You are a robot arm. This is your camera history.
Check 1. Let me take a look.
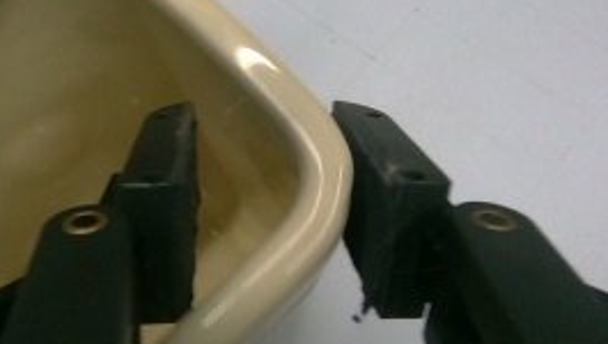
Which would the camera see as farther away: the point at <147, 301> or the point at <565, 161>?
the point at <565, 161>
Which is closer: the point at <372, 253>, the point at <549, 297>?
the point at <549, 297>
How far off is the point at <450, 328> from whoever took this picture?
~8 cm
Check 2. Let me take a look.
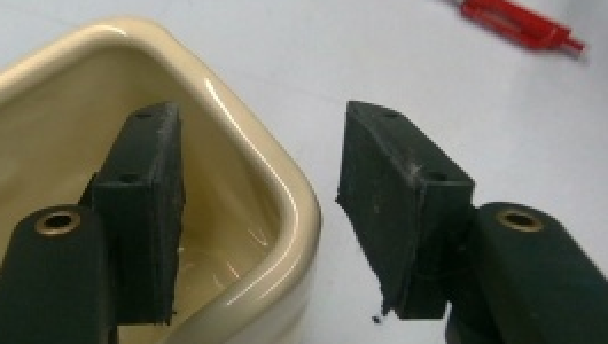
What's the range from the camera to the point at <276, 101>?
~24 cm
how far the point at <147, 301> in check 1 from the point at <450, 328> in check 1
~5 cm
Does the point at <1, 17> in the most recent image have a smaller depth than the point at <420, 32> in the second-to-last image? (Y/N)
N
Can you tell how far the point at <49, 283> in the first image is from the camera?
~6 cm
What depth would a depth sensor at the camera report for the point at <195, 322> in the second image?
~8 cm
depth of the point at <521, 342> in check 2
~6 cm
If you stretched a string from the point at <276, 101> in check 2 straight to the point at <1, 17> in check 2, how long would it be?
~16 cm
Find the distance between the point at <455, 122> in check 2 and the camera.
~24 cm
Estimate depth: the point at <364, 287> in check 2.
~20 cm
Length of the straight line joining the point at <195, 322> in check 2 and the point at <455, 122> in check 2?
~18 cm
